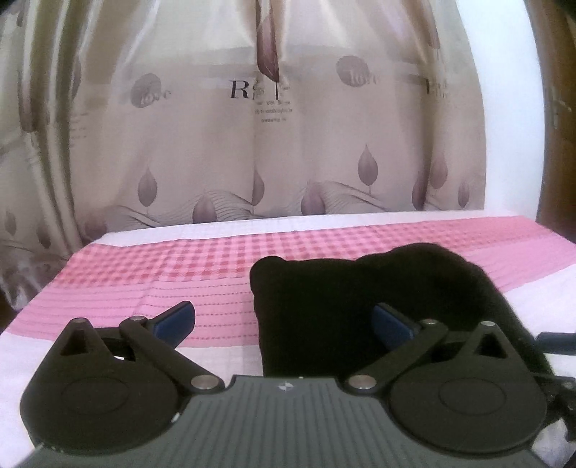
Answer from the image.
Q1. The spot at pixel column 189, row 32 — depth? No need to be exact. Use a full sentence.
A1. Looking through the camera, the spot at pixel column 189, row 32 is about 0.41 meters away.

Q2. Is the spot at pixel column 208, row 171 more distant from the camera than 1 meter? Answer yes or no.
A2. no

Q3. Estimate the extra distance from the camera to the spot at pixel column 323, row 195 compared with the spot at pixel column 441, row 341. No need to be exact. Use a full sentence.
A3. Compared with the spot at pixel column 441, row 341, the spot at pixel column 323, row 195 is farther from the lens by 0.53 meters.

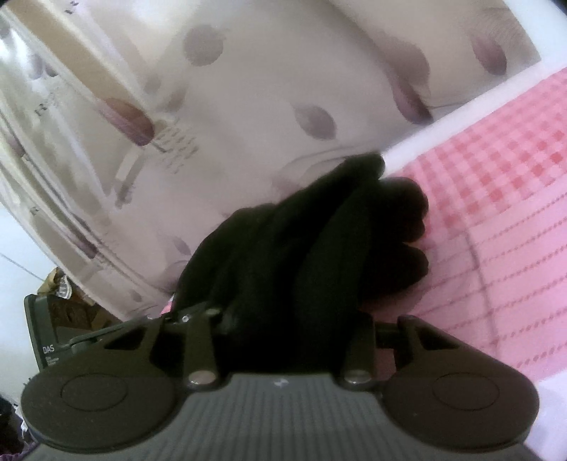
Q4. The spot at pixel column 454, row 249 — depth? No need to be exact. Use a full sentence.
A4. Looking through the camera, the spot at pixel column 454, row 249 is about 0.17 meters away.

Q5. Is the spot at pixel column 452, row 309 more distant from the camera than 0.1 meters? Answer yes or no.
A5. yes

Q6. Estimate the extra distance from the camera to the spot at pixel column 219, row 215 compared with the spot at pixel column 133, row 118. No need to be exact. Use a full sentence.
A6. Compared with the spot at pixel column 133, row 118, the spot at pixel column 219, row 215 is farther from the lens by 0.18 meters.

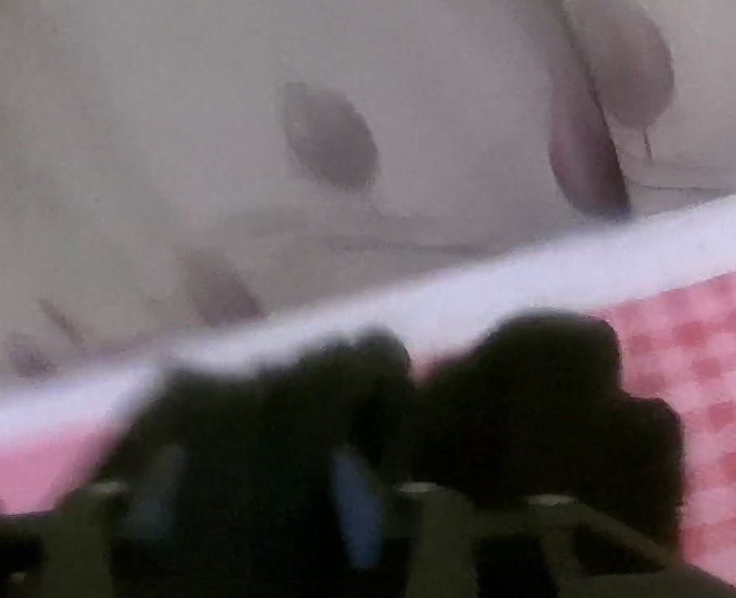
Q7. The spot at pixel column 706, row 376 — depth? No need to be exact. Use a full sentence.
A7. Looking through the camera, the spot at pixel column 706, row 376 is about 0.22 meters away.

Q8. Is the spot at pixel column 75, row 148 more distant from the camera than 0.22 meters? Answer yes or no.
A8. yes

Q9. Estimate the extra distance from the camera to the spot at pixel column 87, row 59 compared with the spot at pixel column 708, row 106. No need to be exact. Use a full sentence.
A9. Compared with the spot at pixel column 708, row 106, the spot at pixel column 87, row 59 is farther from the lens by 0.06 meters.

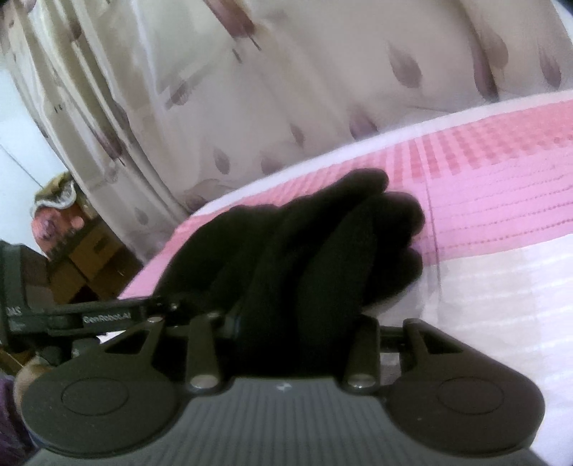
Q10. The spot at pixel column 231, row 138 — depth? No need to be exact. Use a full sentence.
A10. Looking through the camera, the spot at pixel column 231, row 138 is about 0.63 meters away.

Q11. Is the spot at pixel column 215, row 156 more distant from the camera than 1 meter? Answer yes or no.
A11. no

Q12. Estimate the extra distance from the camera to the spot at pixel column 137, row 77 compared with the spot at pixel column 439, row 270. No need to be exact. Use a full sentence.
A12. Compared with the spot at pixel column 439, row 270, the spot at pixel column 137, row 77 is farther from the lens by 0.38 meters.

